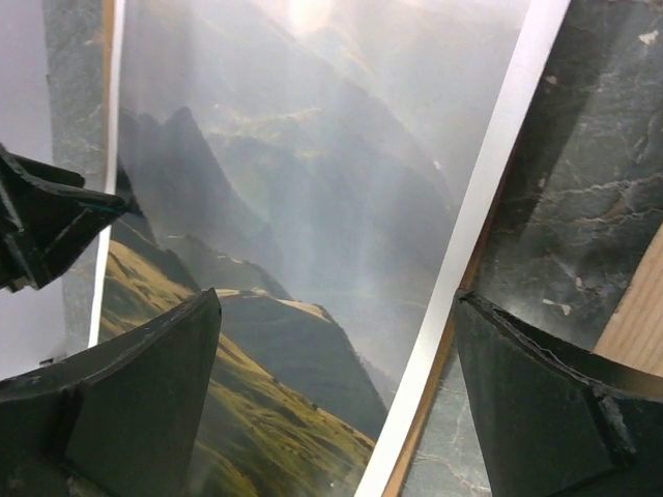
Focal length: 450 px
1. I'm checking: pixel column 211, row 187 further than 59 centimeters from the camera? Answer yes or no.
no
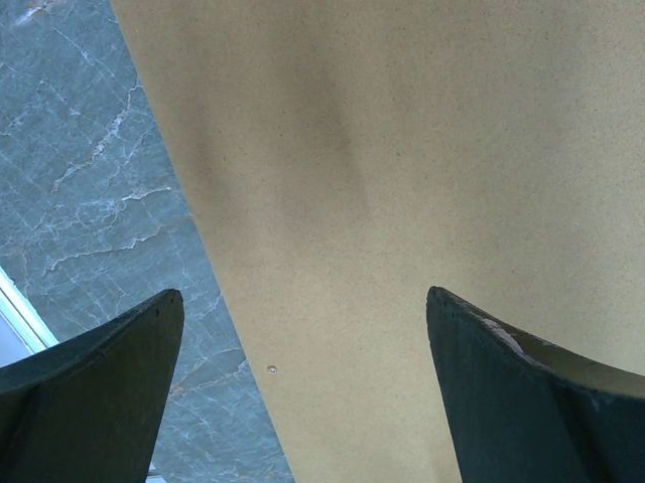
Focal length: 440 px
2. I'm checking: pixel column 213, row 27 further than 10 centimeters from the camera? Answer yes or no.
yes
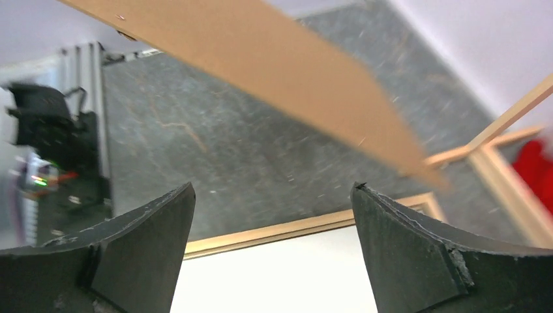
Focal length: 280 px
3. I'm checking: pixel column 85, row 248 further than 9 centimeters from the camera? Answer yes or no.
no
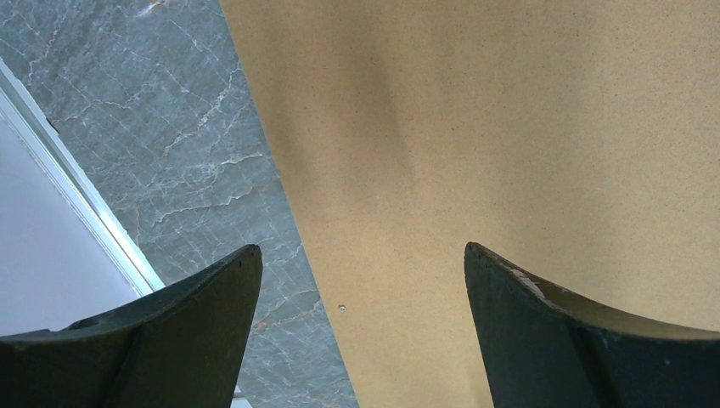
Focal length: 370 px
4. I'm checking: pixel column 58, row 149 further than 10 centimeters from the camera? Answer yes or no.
yes
